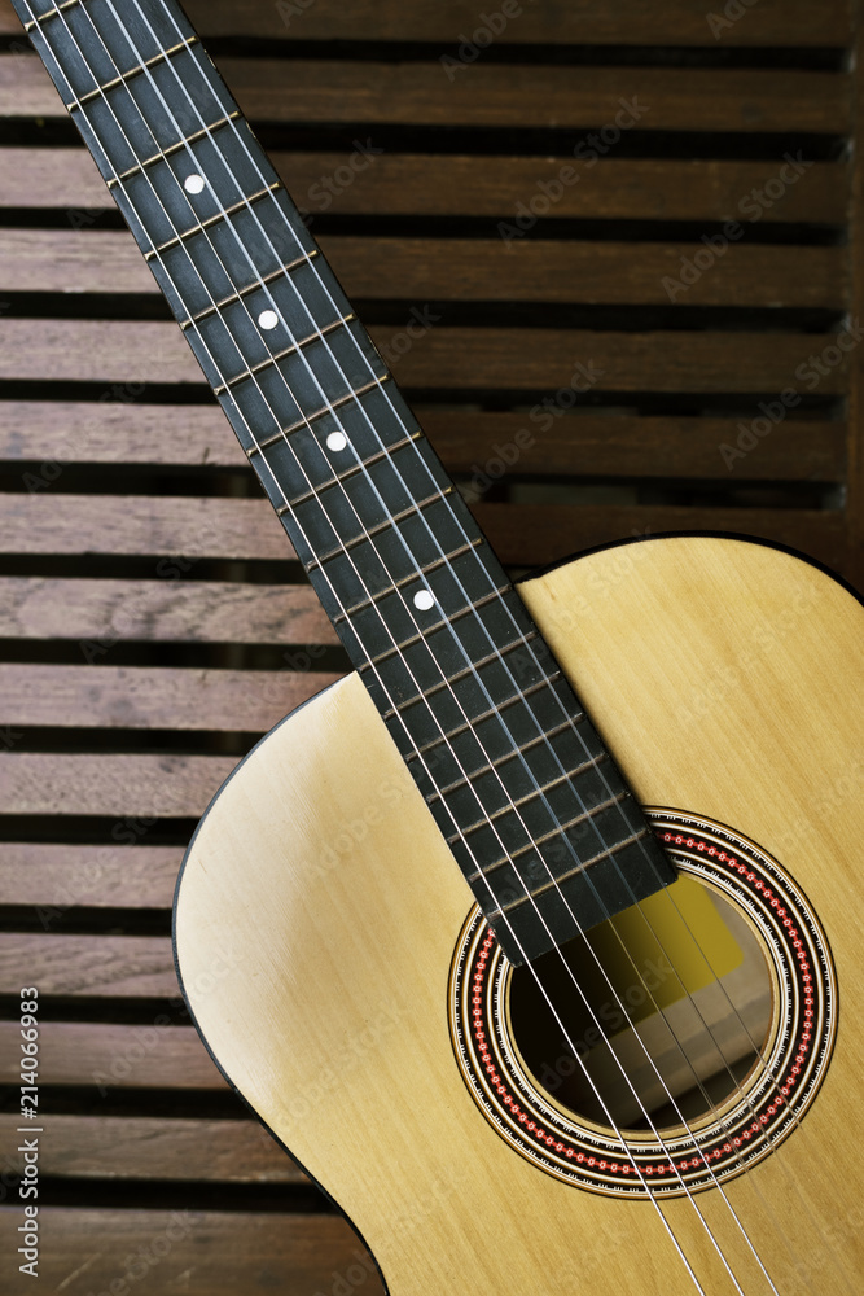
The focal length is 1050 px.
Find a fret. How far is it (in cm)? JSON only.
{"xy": [575, 868], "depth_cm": 33.9}
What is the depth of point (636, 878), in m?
0.339
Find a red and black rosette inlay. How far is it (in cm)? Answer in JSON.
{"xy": [710, 1132], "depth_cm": 33.8}
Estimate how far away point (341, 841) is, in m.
0.351
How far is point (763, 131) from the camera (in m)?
0.492
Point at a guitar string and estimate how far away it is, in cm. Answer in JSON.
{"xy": [656, 1003], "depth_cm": 36.6}
